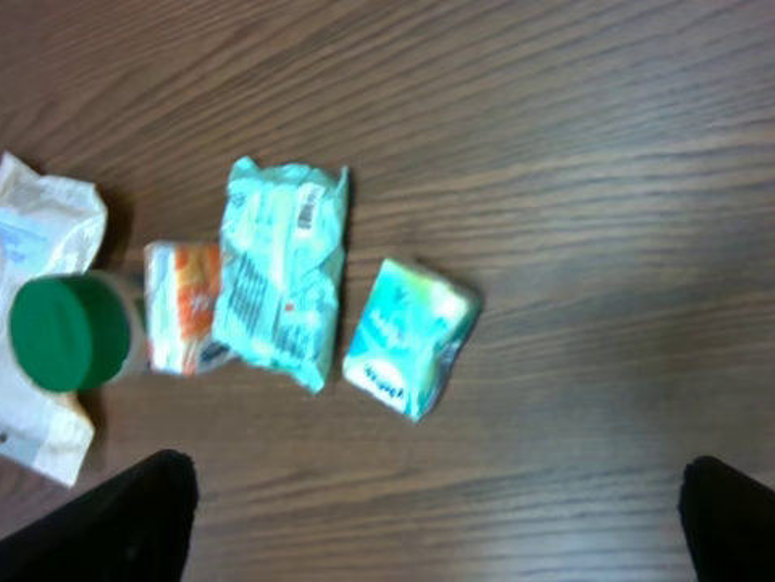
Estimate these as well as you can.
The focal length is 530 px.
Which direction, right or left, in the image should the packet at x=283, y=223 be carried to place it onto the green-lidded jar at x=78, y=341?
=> left
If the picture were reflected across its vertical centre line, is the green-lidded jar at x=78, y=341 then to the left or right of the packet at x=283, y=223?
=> right
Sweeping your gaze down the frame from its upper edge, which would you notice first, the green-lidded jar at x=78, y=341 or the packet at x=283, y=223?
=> the packet
